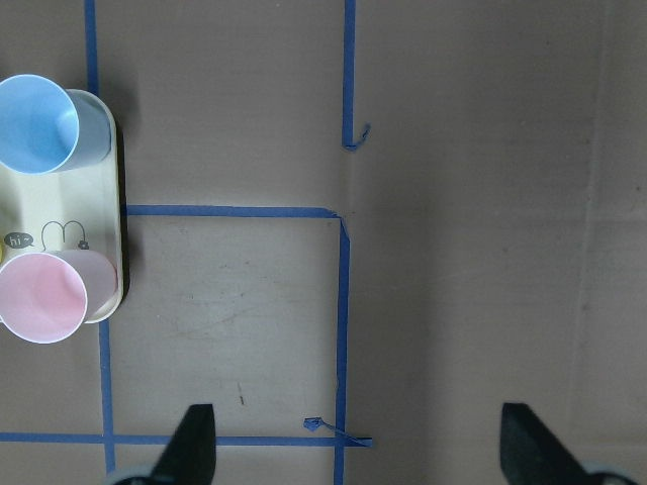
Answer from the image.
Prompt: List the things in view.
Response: Two cups, a tray, blue tape, gripper fingers

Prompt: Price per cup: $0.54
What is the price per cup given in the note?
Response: $0.54 per cup

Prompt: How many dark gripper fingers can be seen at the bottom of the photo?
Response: There are two gripper fingers.

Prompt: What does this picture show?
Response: A robot gripper's view looks down on a brownish-grey surface marked with strips of tape, with a tray and cups at the left edge.

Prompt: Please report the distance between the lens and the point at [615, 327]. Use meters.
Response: 0.477

